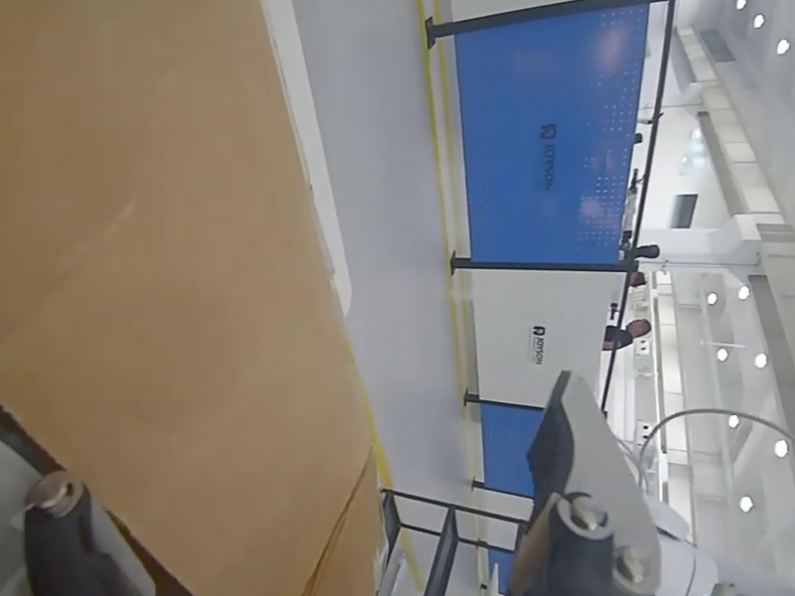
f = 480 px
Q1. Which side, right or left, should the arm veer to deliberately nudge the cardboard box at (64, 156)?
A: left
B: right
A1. A

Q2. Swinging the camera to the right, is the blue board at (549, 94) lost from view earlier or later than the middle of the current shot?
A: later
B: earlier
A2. A

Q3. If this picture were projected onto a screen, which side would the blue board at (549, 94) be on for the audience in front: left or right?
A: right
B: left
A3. A

